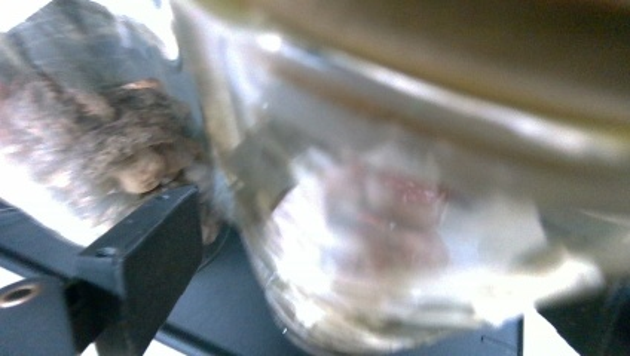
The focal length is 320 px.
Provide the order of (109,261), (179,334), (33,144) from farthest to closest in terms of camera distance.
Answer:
(179,334) → (33,144) → (109,261)

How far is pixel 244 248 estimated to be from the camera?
0.17 metres

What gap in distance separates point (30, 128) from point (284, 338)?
120 millimetres

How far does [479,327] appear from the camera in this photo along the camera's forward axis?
0.487 ft

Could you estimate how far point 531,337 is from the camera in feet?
0.49

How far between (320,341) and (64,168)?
113mm

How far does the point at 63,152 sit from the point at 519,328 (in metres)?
0.20

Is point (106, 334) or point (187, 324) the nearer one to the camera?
point (106, 334)

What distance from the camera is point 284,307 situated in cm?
14.3

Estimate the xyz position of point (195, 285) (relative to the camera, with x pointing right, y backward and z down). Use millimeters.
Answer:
(-58, -156, 53)

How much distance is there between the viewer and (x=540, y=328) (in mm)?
151

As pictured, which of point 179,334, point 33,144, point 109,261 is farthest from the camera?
point 179,334

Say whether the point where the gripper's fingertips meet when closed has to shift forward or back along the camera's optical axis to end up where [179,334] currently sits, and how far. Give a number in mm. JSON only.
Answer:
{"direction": "forward", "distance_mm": 33}

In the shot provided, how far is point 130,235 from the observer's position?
2.43 inches

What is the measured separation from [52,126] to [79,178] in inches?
0.69

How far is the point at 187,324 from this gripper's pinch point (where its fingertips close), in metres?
0.10

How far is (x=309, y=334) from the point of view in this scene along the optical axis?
137mm

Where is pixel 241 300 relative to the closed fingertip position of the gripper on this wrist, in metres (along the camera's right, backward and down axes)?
(-0.044, -0.041, 0.052)

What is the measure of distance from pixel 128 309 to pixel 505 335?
160mm

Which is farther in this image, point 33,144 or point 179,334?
point 179,334

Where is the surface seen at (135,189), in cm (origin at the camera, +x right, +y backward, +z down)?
(-5.4, -9.7, 0.3)

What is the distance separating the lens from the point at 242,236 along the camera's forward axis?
0.551 feet

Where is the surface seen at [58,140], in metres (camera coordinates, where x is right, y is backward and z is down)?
(-0.075, -0.094, -0.011)

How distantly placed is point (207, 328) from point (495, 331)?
5.23 inches

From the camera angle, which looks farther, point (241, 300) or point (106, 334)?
point (241, 300)

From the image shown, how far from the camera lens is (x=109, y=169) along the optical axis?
9.6 cm
